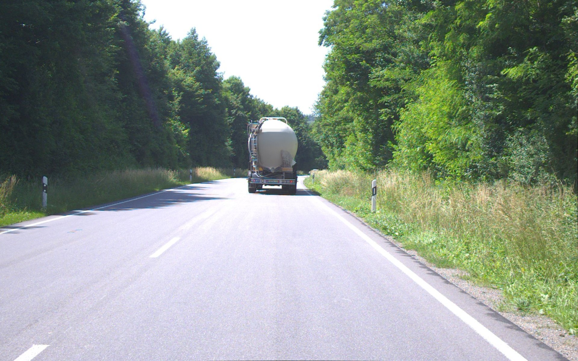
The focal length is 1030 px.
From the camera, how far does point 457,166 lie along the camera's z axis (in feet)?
127

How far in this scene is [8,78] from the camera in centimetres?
4139

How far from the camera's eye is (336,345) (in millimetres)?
8689

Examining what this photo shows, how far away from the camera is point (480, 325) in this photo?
32.3 ft

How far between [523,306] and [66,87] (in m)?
41.4

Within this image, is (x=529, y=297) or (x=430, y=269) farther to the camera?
(x=430, y=269)

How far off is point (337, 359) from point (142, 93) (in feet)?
236

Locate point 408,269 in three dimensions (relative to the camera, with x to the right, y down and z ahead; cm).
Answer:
(176, 132, 1489)

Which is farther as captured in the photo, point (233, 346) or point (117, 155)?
point (117, 155)

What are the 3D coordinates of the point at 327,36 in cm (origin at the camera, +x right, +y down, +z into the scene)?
(250, -865, 6398)

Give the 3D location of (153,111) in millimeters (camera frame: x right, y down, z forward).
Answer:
(-10154, -4967, 78336)

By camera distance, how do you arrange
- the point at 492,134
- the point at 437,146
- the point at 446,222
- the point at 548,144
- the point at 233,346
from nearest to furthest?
the point at 233,346
the point at 446,222
the point at 548,144
the point at 492,134
the point at 437,146

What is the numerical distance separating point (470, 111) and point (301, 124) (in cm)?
1780

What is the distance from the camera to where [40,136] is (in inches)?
1707

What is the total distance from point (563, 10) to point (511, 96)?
2702mm

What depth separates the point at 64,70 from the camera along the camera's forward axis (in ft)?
160

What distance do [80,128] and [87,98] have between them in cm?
415

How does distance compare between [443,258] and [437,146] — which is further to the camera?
[437,146]

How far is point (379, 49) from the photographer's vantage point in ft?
189

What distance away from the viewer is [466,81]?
34.9m

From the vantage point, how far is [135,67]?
79.9 meters

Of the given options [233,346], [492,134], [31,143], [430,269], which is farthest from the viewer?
[31,143]

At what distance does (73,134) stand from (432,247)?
113 feet
